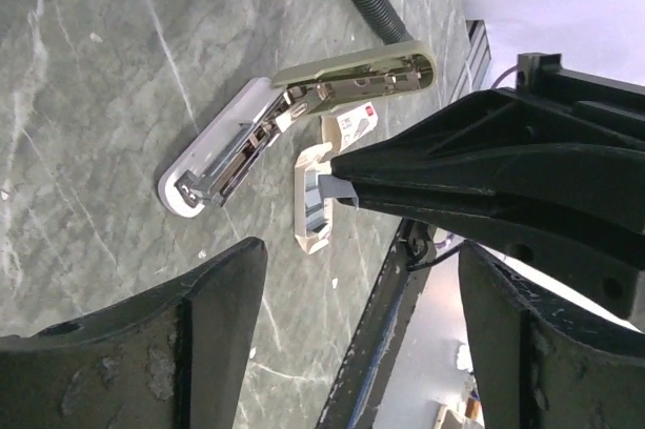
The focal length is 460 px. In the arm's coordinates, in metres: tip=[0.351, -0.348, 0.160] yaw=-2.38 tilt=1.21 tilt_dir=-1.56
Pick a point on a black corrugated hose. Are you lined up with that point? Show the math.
Black corrugated hose: at (378, 6)
Where the gripper would land if lowered straight down: (102, 206)
Gap right in the picture ≈ 0.226 m
Gap up in the picture ≈ 0.143 m
Picture right, in the arm's axes = (cos(yaw), sin(yaw)) = (cos(-2.38), sin(-2.38)) = (-0.724, -0.690)
Picture up, in the arm's axes = (-sin(yaw), cos(yaw)) = (0.690, -0.724)
Move = gap right * picture right + gap up * picture up = 0.226 * (-0.724, -0.690) + 0.143 * (0.690, -0.724) = (-0.065, -0.259) m
New position = tip + move = (0.351, -0.348) + (-0.065, -0.259) = (0.286, -0.607) m
Distance to move = sqrt((-0.065)^2 + (-0.259)^2) = 0.267 m
Lined up (within 0.02 m)? 0.267 >= 0.02, so no
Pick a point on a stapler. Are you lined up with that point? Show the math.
Stapler: at (390, 69)
Where the gripper would land if lowered straight down: (102, 206)
Gap right in the picture ≈ 0.120 m
Gap up in the picture ≈ 0.074 m
Picture right, in the arm's axes = (cos(yaw), sin(yaw)) = (cos(-2.38), sin(-2.38)) = (-0.724, -0.690)
Picture up, in the arm's axes = (-sin(yaw), cos(yaw)) = (0.690, -0.724)
Move = gap right * picture right + gap up * picture up = 0.120 * (-0.724, -0.690) + 0.074 * (0.690, -0.724) = (-0.036, -0.136) m
New position = tip + move = (0.351, -0.348) + (-0.036, -0.136) = (0.315, -0.484) m
Distance to move = sqrt((-0.036)^2 + (-0.136)^2) = 0.141 m
Lined up (within 0.02 m)? 0.141 >= 0.02, so no
